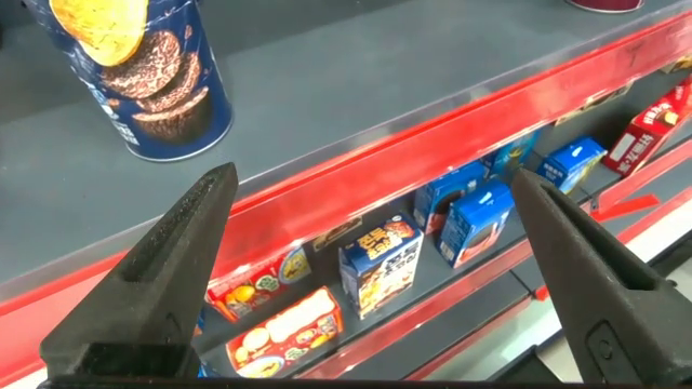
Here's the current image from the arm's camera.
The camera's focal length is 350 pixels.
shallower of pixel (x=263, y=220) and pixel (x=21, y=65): pixel (x=263, y=220)
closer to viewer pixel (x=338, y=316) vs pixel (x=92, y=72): pixel (x=92, y=72)
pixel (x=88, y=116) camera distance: 237 millimeters
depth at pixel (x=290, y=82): 256 millimeters
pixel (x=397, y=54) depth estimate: 275 millimeters
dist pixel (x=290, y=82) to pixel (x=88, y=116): 139 millimeters
